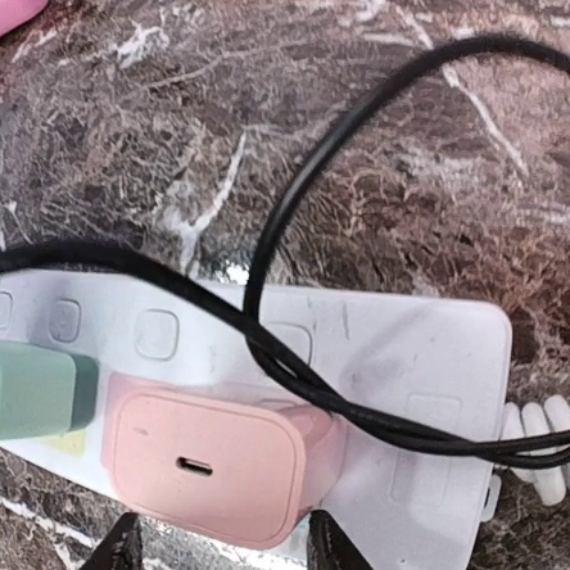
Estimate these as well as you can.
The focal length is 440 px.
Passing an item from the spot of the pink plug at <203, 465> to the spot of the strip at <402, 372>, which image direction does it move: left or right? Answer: Right.
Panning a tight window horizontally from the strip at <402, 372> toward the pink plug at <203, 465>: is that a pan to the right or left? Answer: Left.
